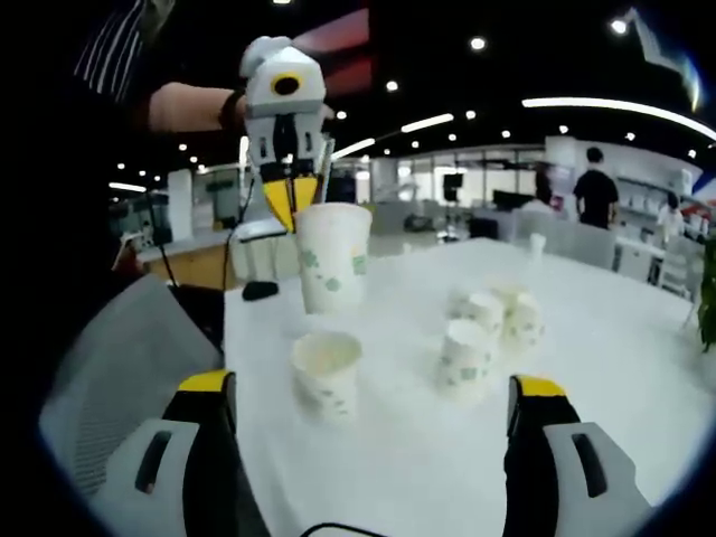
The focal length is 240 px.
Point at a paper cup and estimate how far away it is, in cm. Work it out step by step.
Location: (331, 229)
Opposite edges: (332, 202), (339, 310)
Span in pixels = sqrt((339 - 332)**2 + (310 - 202)**2) = 108 px
Actual span ~ 8.3 cm
Depth = focal length * actual span / span in pixels = 240 * 8.3 / 108 = 18.4 cm
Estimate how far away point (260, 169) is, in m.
0.184
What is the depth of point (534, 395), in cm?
7.0
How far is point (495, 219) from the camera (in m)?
3.864
